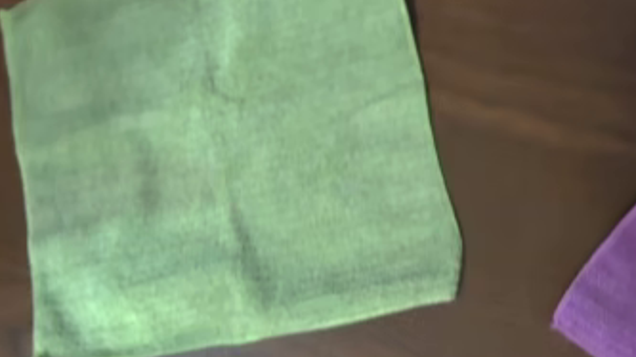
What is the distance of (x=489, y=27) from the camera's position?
438 millimetres

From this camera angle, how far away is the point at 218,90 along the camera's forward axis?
453 millimetres

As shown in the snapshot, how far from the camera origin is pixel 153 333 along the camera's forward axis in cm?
41.0

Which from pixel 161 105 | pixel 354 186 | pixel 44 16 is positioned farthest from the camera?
pixel 44 16

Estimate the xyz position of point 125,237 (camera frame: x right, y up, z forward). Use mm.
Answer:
(-136, -42, 431)

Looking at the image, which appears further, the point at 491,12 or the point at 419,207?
the point at 491,12

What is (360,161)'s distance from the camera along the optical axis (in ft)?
1.39

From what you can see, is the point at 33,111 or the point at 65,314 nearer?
the point at 65,314

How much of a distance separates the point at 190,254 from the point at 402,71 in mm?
193

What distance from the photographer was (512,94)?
0.42 m

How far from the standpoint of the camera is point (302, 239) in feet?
1.36

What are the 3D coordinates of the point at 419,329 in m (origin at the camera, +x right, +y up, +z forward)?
(0.064, -0.096, 0.388)

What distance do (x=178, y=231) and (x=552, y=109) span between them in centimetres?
26.4

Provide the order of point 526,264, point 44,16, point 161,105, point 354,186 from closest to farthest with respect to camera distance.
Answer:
point 526,264, point 354,186, point 161,105, point 44,16

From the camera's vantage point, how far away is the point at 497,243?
397mm

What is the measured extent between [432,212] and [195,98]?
0.617 feet

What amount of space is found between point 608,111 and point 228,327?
285 millimetres

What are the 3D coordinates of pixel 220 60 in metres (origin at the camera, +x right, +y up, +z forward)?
(-0.071, 0.085, 0.460)

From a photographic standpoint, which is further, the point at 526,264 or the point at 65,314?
the point at 65,314

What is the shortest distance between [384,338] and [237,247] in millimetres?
116

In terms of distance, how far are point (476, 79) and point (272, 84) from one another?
141 millimetres

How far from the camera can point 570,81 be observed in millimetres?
420

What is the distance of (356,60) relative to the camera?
1.458 feet
